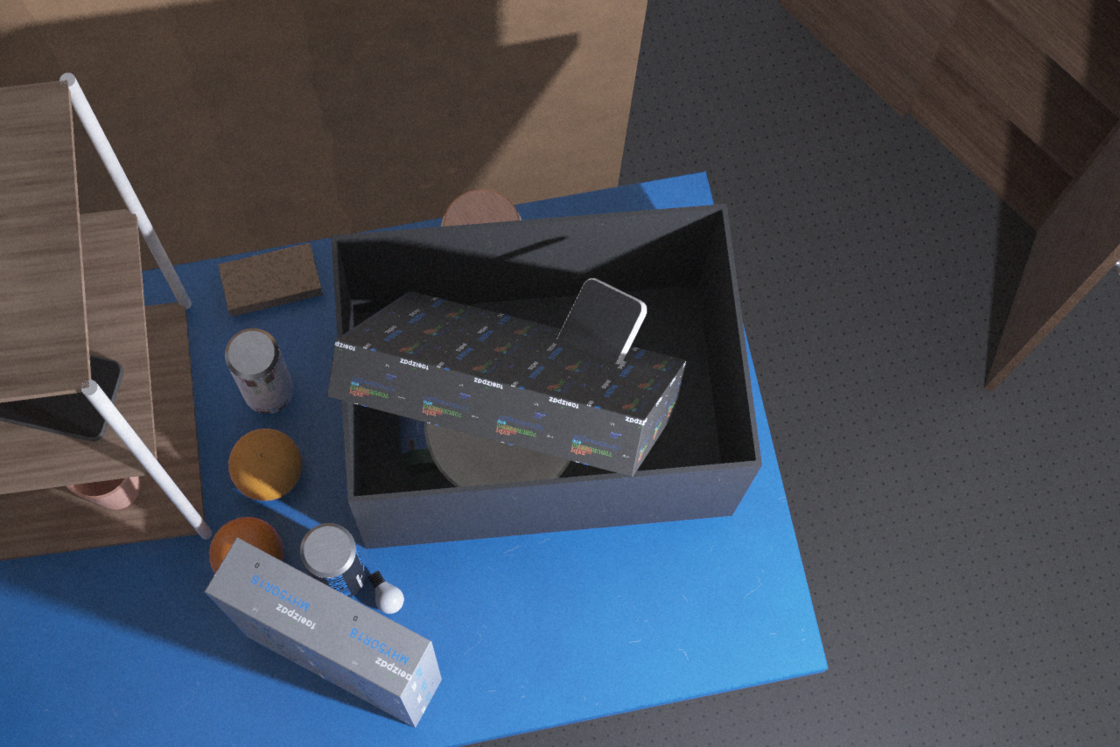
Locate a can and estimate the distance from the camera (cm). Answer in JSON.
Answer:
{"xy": [259, 370], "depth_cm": 171.3}

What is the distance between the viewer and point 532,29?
2.17 metres

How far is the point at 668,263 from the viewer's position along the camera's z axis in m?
1.82

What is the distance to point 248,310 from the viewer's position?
1864mm

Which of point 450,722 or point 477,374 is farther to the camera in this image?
point 450,722

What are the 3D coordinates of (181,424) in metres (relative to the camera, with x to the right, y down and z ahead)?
(-0.394, 0.053, 1.824)

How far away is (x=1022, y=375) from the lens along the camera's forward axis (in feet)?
9.05

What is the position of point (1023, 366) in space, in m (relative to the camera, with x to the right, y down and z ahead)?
(0.730, -0.012, 2.763)

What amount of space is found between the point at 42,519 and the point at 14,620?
10.5 cm

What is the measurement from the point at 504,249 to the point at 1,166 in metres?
0.54

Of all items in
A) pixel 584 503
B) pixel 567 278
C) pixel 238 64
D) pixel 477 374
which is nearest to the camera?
pixel 477 374

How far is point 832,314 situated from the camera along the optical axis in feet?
9.11

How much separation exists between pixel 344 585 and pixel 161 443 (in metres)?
0.26

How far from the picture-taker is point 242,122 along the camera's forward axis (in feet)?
7.37

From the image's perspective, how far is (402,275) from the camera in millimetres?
1775

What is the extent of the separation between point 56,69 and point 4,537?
570mm

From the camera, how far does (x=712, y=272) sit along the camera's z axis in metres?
1.78
